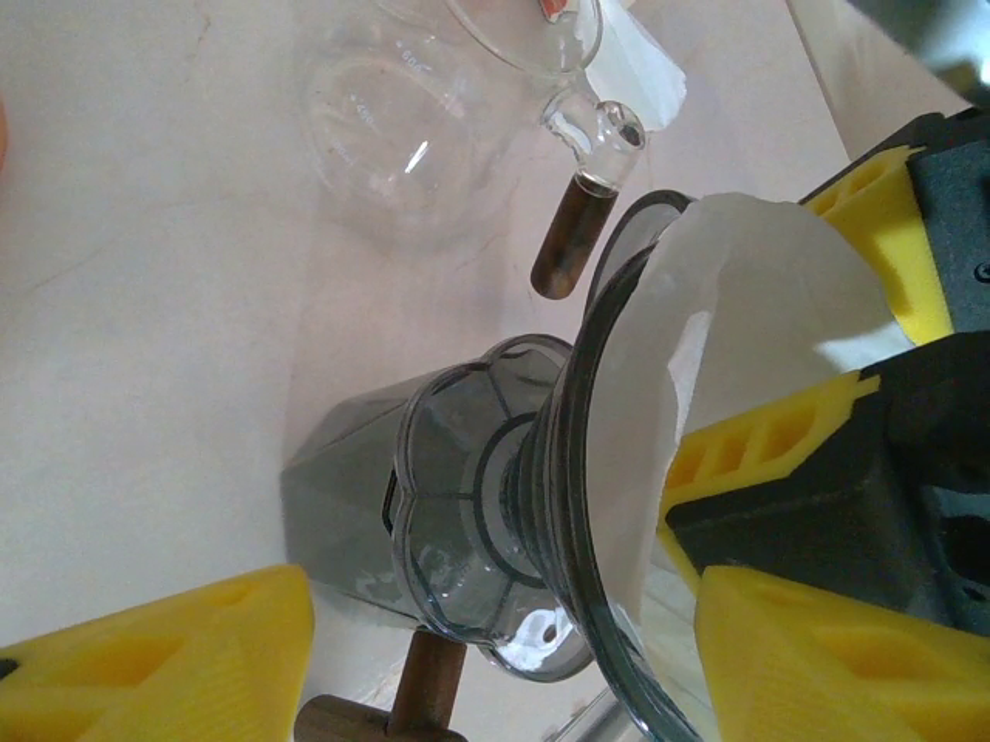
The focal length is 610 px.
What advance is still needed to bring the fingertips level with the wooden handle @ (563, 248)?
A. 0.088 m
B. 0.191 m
B. 0.191 m
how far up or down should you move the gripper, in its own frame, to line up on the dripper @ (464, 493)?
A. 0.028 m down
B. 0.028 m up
A. 0.028 m down
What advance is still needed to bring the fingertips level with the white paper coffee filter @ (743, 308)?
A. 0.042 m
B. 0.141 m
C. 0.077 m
A. 0.042 m
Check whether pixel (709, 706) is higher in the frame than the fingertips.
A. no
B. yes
A. no
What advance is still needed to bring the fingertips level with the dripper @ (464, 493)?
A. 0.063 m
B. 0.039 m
A. 0.063 m
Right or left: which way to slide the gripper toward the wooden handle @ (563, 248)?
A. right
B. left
A. right
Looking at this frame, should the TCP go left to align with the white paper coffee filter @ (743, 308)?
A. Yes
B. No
B. No
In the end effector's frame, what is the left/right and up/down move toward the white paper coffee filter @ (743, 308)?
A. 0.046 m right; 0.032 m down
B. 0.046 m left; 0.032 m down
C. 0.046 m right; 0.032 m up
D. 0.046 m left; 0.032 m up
C. 0.046 m right; 0.032 m up
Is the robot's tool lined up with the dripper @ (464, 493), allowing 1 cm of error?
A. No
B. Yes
A. No
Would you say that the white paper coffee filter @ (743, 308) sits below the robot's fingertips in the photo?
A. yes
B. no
B. no
